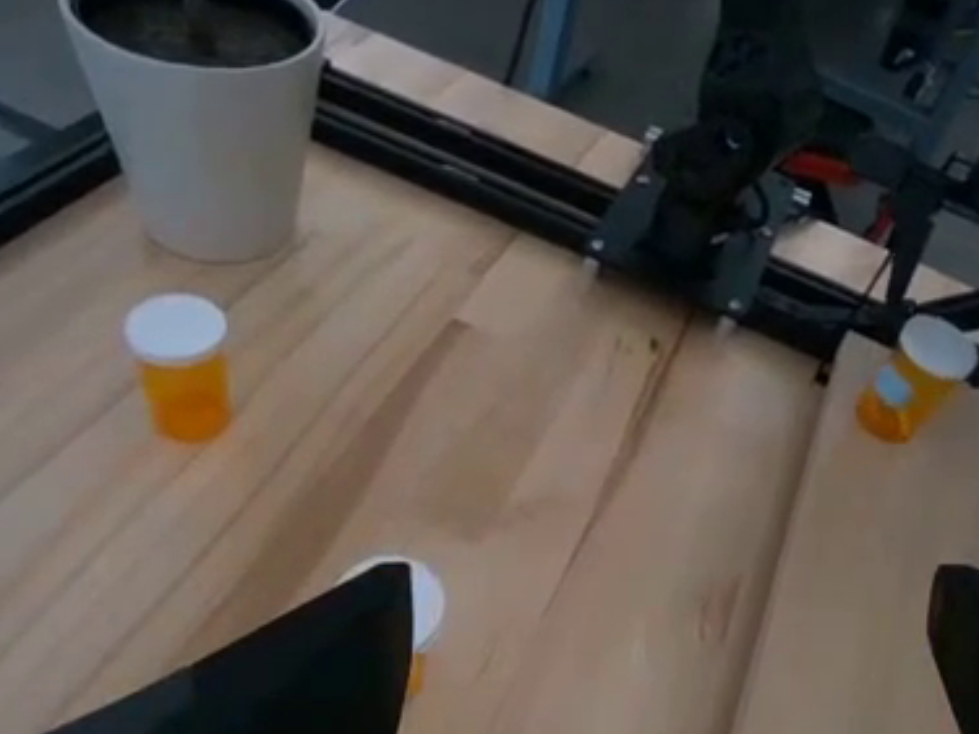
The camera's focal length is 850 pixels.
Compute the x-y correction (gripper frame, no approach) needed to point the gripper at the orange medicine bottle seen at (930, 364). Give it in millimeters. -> right by 174, then down by 58
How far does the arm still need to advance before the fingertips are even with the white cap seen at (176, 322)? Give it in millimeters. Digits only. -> 316
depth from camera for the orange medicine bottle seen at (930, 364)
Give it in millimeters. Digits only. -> 486
